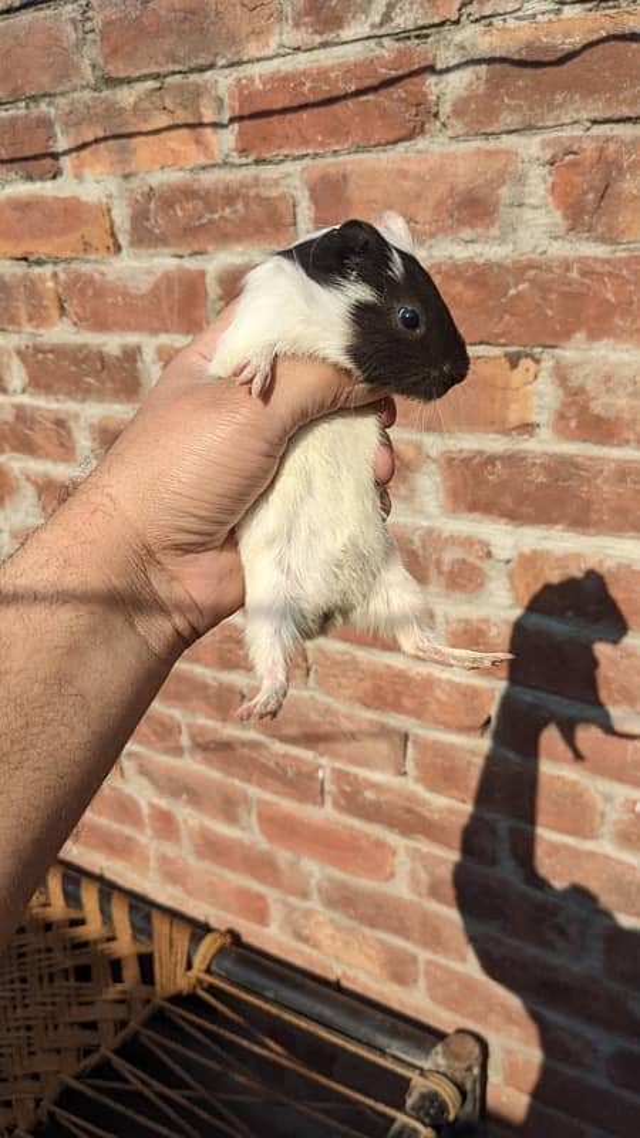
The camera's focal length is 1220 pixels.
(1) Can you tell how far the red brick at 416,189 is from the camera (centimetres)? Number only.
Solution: 129
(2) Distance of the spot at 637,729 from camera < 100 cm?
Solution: Nope
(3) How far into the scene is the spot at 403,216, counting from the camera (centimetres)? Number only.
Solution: 130
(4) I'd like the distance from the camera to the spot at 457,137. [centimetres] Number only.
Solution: 124
